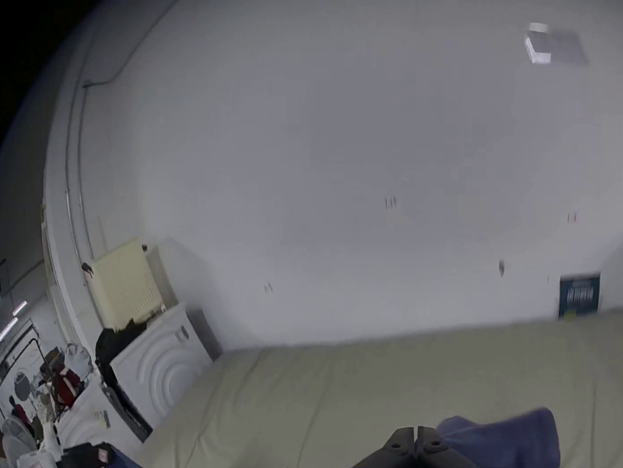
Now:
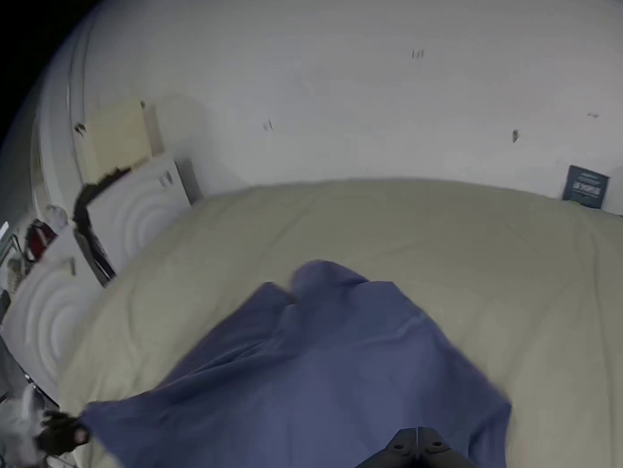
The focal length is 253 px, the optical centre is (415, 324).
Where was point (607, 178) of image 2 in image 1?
[598, 276]
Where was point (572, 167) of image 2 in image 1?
[562, 280]
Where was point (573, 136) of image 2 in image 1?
[555, 250]
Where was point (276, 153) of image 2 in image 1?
[284, 314]
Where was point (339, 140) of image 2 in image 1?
[341, 302]
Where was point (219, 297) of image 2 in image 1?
out of view
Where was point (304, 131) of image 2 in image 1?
[307, 295]
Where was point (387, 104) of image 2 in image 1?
[377, 264]
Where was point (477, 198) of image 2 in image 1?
[478, 355]
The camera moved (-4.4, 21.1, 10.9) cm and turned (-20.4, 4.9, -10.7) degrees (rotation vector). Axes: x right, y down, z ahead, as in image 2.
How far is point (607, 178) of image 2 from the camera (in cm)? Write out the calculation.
Match in image 1: (598, 276)
Lens distortion: too large to triangulate
Depth by eye ≈ 67.1 cm
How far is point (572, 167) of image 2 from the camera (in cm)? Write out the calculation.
Match in image 1: (562, 280)
Lens distortion: too large to triangulate
Depth by eye ≈ 69.2 cm
